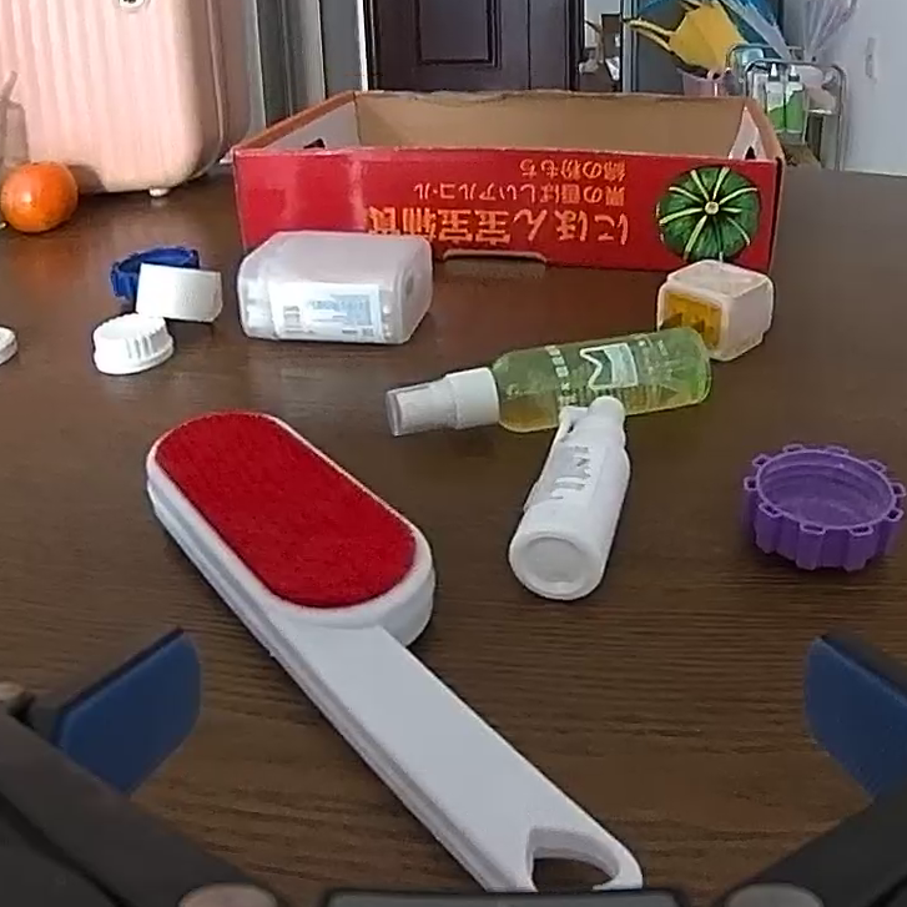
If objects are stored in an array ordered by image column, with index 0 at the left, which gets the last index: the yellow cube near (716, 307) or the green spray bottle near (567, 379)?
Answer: the yellow cube
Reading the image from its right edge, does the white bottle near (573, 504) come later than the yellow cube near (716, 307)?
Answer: yes
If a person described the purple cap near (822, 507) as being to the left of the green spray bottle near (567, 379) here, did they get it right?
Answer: no
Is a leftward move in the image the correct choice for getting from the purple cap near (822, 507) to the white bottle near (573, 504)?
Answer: yes
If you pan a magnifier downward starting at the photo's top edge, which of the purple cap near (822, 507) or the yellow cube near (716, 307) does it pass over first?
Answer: the yellow cube
